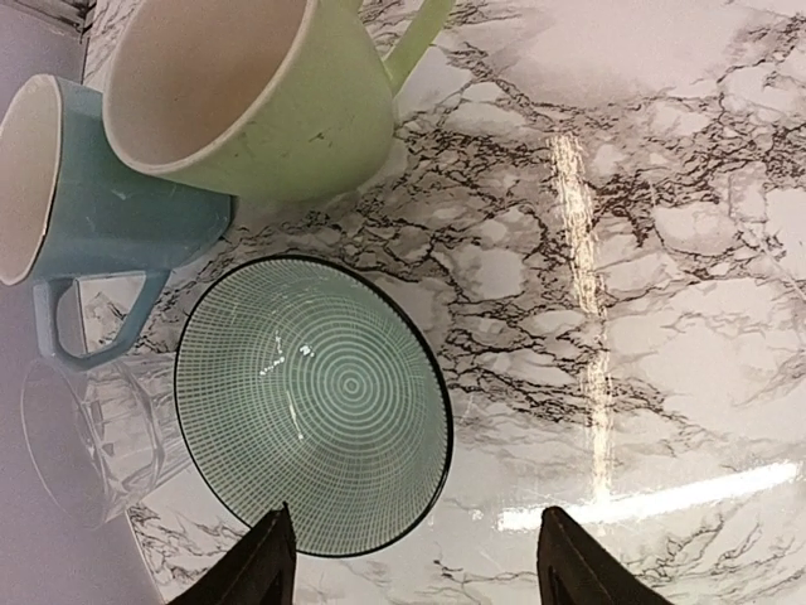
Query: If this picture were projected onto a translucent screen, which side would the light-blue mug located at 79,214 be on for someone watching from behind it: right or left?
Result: right
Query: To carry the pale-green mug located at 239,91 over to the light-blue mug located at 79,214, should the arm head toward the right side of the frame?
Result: no
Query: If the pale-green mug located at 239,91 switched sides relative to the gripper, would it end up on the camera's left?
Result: no
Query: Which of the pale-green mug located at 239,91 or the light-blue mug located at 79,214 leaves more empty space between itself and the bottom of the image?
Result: the pale-green mug
